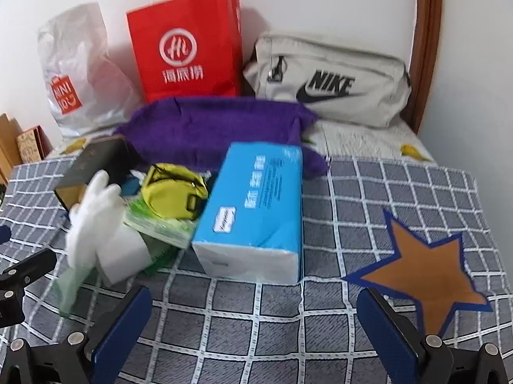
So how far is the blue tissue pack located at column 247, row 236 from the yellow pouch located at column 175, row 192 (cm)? Roughly 9.5 cm.
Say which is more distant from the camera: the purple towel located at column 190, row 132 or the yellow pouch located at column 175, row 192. The purple towel.
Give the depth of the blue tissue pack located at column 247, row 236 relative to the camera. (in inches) Roughly 7.6 in.
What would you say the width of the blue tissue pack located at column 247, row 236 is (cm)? Roughly 8.6 cm.
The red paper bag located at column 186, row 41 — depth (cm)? Roughly 38.9 cm.
